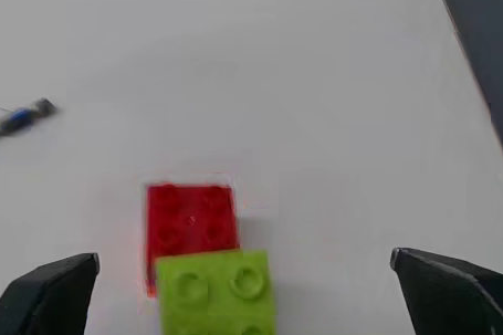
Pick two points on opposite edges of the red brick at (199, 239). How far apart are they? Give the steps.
Physical size ≈ 3.0 cm
Opposite edges: (146, 239), (238, 239)
Apparent size = 238 - 146 = 92 px
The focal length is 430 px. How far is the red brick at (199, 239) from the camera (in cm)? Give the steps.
Distance from the camera = focal length · physical size / apparent size = 430 · 3.0 / 92 = 14.0 cm
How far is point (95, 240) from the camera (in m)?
0.171
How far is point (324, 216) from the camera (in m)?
0.186
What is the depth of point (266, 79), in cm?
22.5
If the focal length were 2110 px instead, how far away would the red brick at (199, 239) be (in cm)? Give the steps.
Distance from the camera = focal length · physical size / apparent size = 2110 · 3.0 / 92 = 68.8 cm
